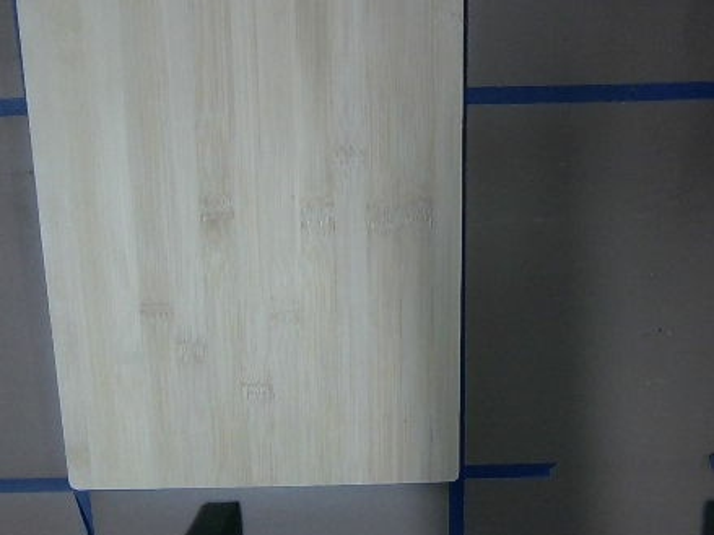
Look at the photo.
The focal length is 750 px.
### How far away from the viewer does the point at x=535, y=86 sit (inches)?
Approx. 16.8 inches.

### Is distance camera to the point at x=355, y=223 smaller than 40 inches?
Yep.

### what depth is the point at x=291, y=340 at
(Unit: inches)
Approx. 18.0 inches.

